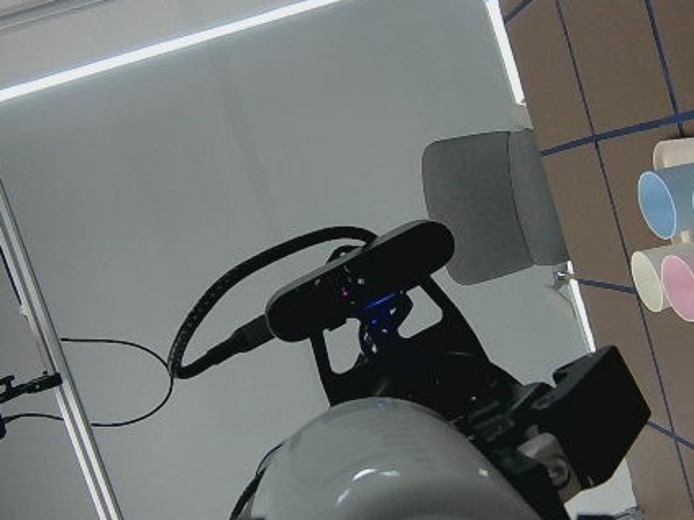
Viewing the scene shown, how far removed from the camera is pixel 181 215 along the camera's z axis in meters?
2.000

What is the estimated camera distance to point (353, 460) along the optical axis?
0.168 m

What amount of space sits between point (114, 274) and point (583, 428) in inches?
74.58

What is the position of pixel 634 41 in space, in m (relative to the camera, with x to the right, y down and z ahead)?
(0.352, -0.268, 0.935)

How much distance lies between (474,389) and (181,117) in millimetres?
1785

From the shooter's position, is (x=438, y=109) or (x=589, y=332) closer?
(x=589, y=332)

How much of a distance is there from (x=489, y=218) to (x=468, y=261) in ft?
0.399

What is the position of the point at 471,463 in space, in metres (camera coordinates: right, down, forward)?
(0.026, 0.042, 0.156)

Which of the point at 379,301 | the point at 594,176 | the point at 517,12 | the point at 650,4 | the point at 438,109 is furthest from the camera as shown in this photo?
the point at 438,109

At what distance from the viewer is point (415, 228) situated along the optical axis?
0.324 m

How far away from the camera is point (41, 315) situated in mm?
1383

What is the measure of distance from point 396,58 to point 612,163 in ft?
3.262

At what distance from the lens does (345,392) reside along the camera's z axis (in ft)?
1.106

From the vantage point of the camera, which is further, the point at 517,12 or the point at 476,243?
the point at 476,243

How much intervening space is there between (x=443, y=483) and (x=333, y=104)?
1.894m

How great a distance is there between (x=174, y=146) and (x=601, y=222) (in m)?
1.169

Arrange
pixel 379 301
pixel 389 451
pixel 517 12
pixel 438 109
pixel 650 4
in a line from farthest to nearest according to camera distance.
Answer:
pixel 438 109 → pixel 517 12 → pixel 650 4 → pixel 379 301 → pixel 389 451

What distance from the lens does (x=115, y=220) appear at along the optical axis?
6.525 ft

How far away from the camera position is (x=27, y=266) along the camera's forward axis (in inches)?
54.48

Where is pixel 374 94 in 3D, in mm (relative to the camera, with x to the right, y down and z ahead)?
(73, -429, 1985)

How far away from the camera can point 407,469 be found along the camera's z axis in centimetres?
15.2

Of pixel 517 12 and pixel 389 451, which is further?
pixel 517 12

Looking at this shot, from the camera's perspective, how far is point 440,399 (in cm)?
29.7
